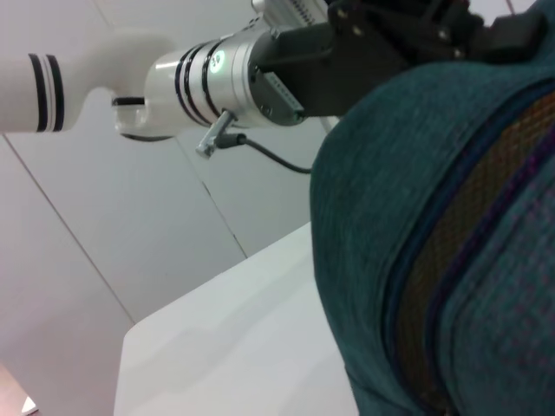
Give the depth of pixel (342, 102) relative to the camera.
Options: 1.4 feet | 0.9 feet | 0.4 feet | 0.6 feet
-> 0.9 feet
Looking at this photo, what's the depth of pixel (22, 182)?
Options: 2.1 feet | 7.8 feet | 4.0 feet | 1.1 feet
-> 4.0 feet
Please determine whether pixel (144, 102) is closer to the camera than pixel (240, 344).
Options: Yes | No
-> Yes
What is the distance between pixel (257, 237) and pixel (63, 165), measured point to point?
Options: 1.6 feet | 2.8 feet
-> 1.6 feet
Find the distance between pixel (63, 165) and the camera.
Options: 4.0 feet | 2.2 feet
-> 4.0 feet
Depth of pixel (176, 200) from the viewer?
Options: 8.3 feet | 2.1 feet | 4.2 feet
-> 4.2 feet
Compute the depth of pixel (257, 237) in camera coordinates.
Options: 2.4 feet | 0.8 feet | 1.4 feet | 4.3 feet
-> 4.3 feet
